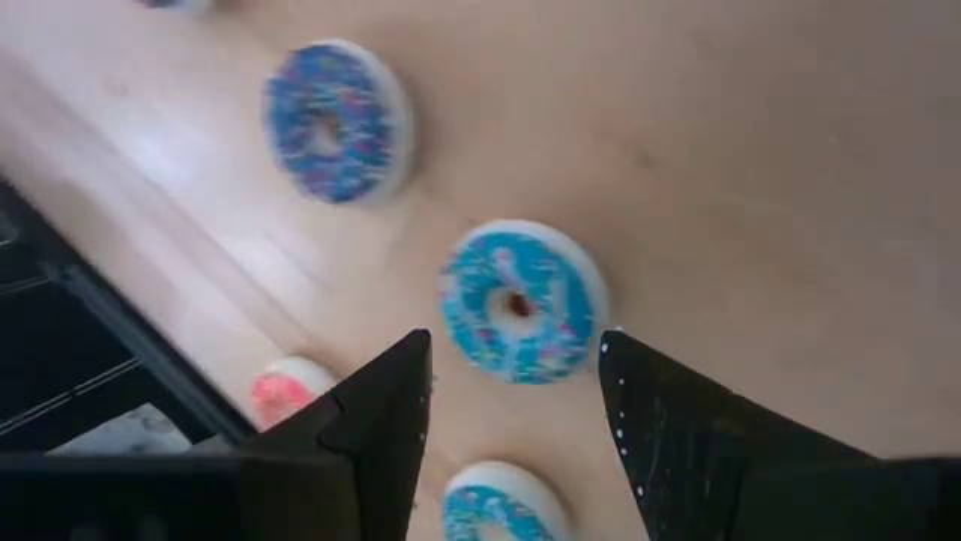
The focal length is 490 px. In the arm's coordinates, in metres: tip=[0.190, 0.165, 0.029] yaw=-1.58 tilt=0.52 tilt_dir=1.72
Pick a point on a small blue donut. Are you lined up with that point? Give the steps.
Small blue donut: pixel (520, 301)
Going straight down, the gripper lands at: (559, 314)
Offset right in the picture ≈ -0.013 m
Offset up in the picture ≈ -0.001 m
Picture right, in the arm's axes = (cos(yaw), sin(yaw)) = (cos(-1.58), sin(-1.58)) = (-0.009, -1.000)
Picture up, in the arm's axes = (-sin(yaw), cos(yaw)) = (1.000, -0.009)
Move = offset right · picture right + offset up · picture up = -0.013 · (-0.009, -1.000) + (-0.001) · (1.000, -0.009) = (-0.001, 0.013) m
Goal = tip + move = (0.190, 0.165) + (-0.001, 0.013) = (0.189, 0.178) m
Length of the move = √((-0.001)² + 0.013²) = 0.013 m
Lined up (within 0.02 m)? 0.013 < 0.02, so yes
